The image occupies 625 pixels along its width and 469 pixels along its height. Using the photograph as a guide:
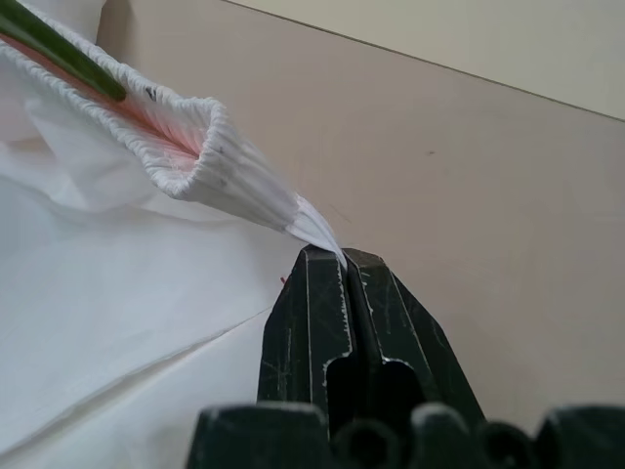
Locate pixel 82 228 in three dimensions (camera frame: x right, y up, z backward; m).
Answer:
(-0.110, 0.002, -0.188)

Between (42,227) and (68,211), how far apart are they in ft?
0.054

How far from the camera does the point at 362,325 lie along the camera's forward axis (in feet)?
0.213

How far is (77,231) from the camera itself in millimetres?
188

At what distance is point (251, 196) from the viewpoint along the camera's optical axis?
0.081m

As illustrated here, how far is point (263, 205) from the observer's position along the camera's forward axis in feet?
0.272

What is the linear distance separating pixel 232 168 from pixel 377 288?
0.118 feet

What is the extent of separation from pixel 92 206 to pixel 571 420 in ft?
0.643

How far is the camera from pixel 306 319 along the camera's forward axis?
64 mm

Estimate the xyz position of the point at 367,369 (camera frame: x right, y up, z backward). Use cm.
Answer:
(0.9, -2.2, -6.0)

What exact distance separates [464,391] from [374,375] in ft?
0.045

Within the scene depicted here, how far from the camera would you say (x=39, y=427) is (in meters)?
0.151

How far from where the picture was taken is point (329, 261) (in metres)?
0.076

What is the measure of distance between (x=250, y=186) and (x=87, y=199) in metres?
0.139

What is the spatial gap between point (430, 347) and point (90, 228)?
0.585 feet

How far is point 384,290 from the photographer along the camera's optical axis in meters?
0.069

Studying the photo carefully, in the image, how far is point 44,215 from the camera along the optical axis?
190mm

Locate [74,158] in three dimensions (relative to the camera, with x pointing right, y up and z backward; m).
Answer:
(-0.106, 0.033, -0.175)
